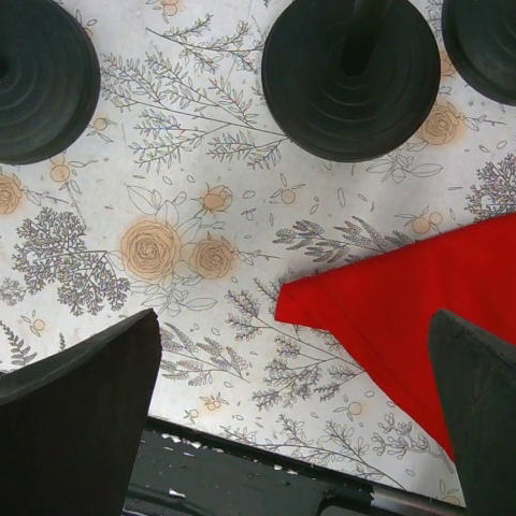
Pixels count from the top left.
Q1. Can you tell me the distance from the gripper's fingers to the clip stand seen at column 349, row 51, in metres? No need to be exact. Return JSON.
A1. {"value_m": 0.18}

